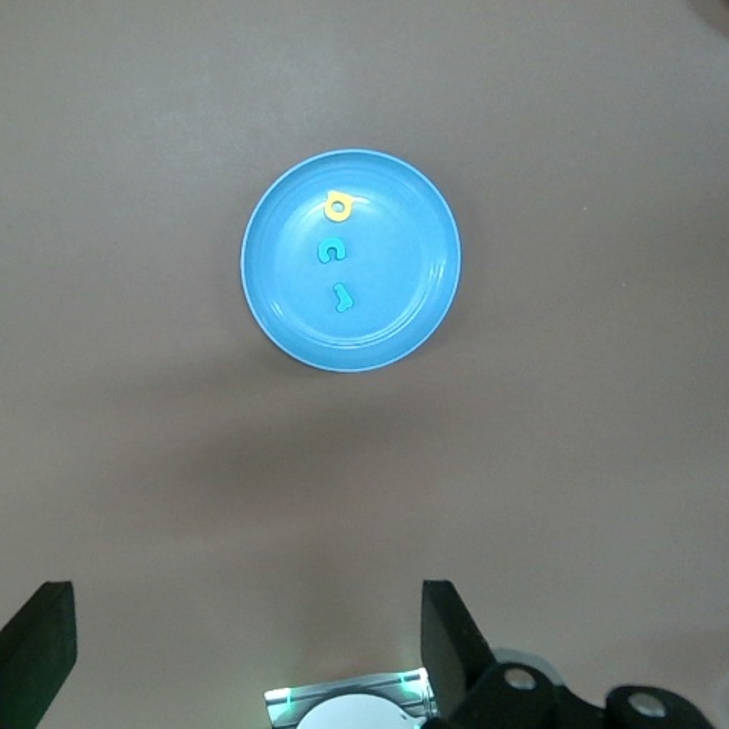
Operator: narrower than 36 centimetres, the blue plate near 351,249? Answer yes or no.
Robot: yes
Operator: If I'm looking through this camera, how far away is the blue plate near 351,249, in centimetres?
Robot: Its depth is about 54.2 centimetres.
